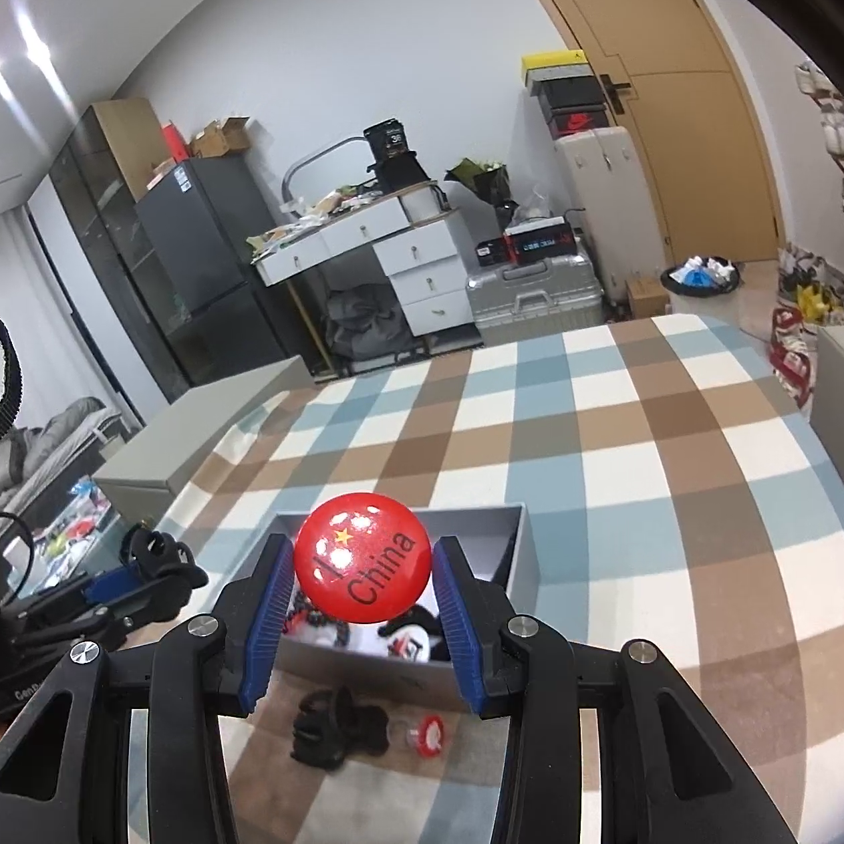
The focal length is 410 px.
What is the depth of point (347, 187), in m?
1.630
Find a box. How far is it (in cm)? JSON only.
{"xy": [218, 139], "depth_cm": 172.9}
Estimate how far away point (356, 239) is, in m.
1.603
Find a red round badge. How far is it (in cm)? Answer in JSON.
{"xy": [362, 552], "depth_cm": 11.7}
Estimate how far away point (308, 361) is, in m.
2.172
